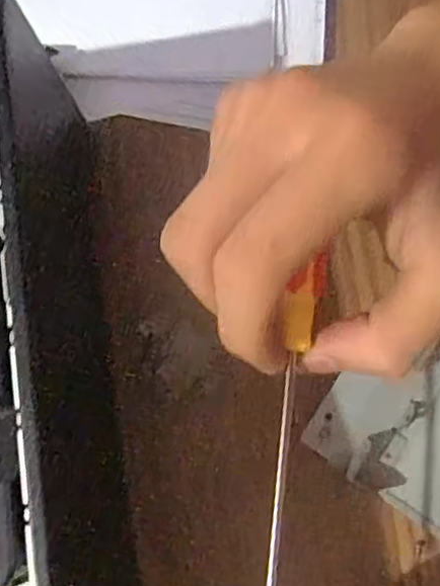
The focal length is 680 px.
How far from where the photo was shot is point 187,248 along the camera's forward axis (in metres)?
0.176

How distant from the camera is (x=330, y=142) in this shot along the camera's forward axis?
16.4 centimetres

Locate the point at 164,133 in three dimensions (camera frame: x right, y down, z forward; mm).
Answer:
(-24, -71, 300)

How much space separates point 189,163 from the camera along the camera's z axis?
0.983 ft

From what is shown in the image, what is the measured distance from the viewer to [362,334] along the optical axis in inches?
7.39

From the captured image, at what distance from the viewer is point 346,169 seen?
0.527ft

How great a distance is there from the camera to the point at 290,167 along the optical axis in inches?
6.58

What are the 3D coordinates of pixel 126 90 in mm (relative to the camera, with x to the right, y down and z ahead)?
(-41, -89, 301)

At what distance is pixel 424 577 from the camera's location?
25.3 cm

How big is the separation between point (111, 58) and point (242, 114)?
0.440ft

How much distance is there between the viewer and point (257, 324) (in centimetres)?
17.4

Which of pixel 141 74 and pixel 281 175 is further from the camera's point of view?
pixel 141 74

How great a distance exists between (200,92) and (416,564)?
215mm

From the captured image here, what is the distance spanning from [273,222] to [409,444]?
136mm

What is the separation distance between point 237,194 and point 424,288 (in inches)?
2.36

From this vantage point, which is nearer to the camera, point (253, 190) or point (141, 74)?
point (253, 190)

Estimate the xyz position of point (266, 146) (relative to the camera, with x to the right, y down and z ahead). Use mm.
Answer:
(12, -38, 174)

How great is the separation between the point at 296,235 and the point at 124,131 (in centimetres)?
16.2

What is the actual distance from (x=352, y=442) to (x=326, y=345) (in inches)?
3.20

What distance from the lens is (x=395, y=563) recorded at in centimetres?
25.6
